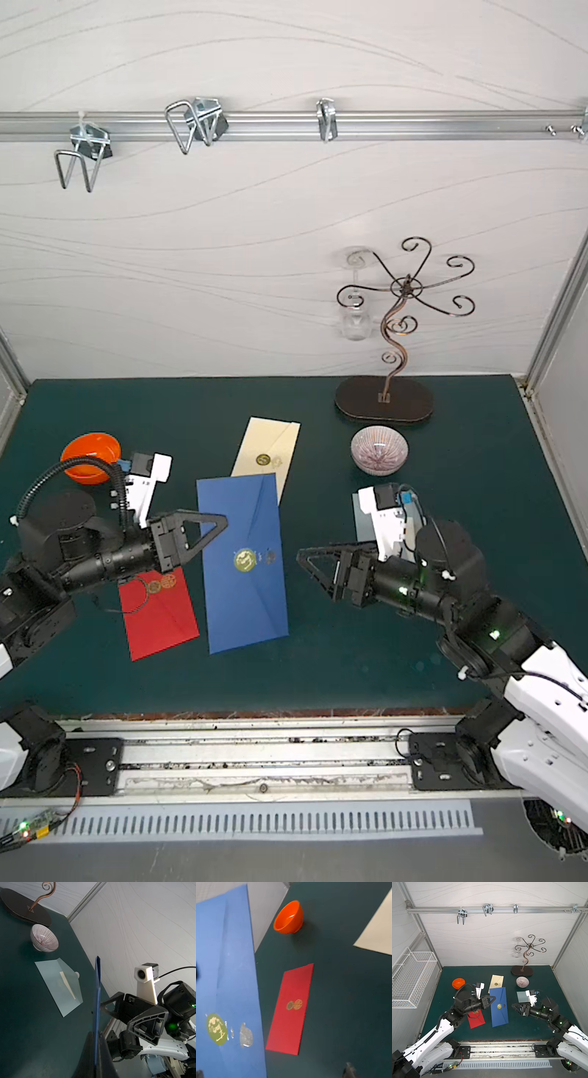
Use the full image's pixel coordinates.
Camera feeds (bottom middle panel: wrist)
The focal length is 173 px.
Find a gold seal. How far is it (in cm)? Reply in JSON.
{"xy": [217, 1029], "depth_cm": 17.4}
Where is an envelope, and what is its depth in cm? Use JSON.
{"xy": [222, 991], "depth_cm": 16.3}
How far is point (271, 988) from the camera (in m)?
0.542
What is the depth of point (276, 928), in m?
0.584
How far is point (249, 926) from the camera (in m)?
0.137
